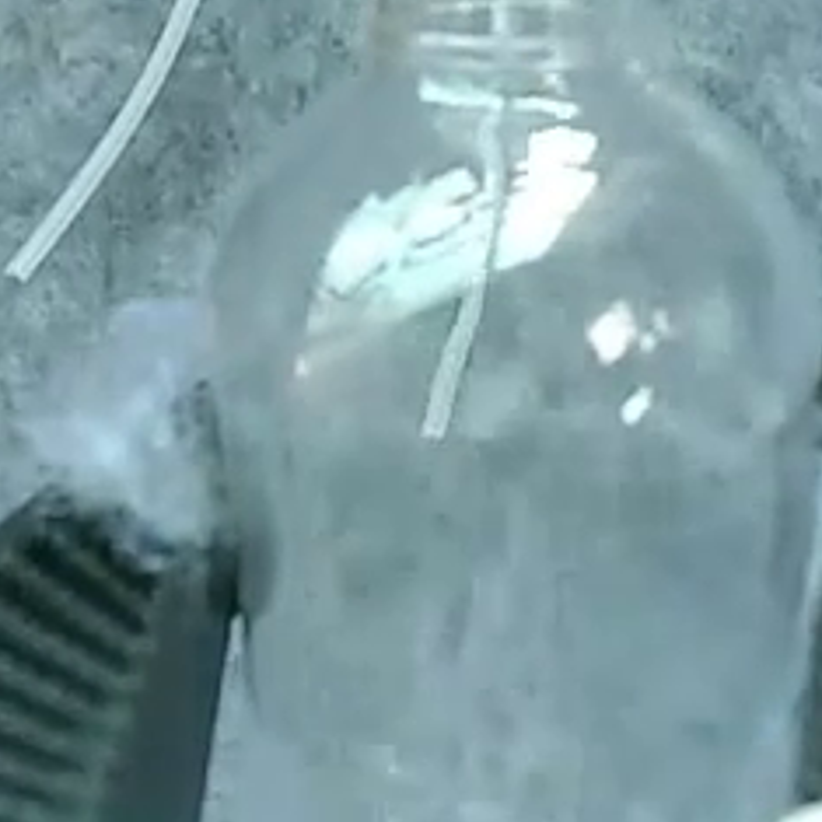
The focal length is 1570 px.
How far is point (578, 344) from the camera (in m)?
0.097
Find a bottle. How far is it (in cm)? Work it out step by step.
Pixel: (519, 316)
Edge pixels: (218, 428), (802, 428)
Size in the image = 802 − 218 = 584 px
Real size ≈ 3.8 cm
Distance from the camera = focal length × real size / size in the image = 1570 × 3.8 / 584 = 10.2 cm
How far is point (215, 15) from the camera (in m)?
0.231
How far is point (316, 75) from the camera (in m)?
0.227
